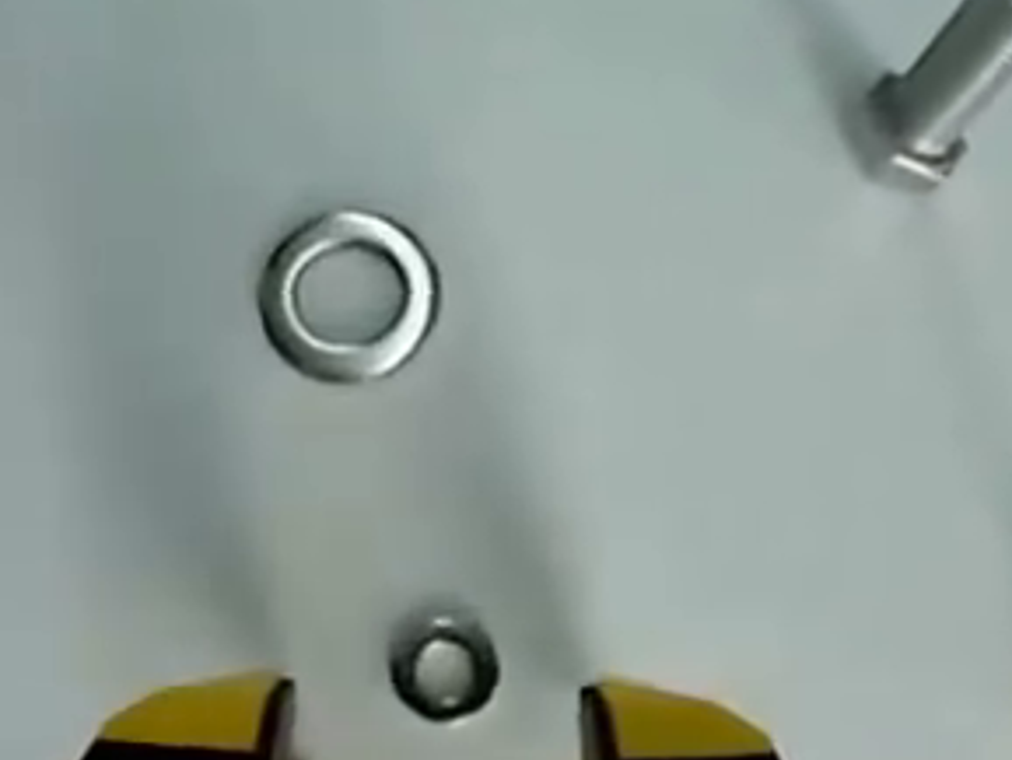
Would a positive result for the width of the small washer at pixel (351, 229) minus the width of the tiny washer at pixel (442, 632) indicate a calculation mistake?
no
A case fits the tiny washer at pixel (442, 632) snugly. Would there be room to spare if the small washer at pixel (351, 229) were put in it instead?
no
